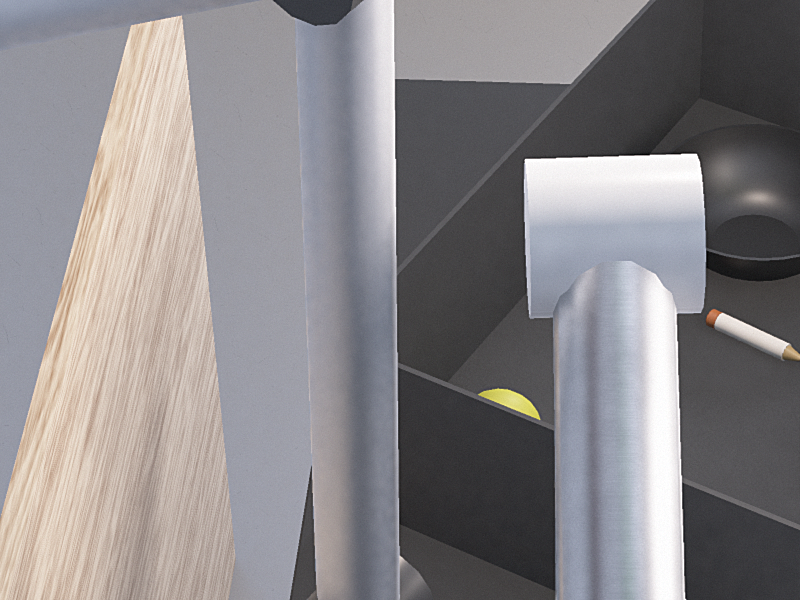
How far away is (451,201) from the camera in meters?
2.664

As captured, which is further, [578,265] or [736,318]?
[736,318]

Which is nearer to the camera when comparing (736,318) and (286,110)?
(736,318)

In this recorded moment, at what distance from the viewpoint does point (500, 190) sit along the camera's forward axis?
2.446 metres

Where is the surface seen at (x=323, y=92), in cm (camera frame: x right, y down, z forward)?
(-4.5, -12.1, 176.2)

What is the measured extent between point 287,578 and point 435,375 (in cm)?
83.5

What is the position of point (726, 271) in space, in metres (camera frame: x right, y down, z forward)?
(0.273, -0.024, 2.521)

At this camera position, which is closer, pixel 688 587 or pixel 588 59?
pixel 688 587

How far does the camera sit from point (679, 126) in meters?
2.728

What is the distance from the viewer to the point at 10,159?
3803 mm

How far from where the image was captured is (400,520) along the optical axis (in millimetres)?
2365

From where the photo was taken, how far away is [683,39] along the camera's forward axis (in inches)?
105.38

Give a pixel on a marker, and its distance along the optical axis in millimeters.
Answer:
(751, 336), 2495 millimeters

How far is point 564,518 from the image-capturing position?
180.6 centimetres

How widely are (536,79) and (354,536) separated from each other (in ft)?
6.368

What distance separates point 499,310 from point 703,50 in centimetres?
35.8

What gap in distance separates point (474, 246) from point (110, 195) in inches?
11.88

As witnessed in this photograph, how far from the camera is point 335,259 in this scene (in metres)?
1.847
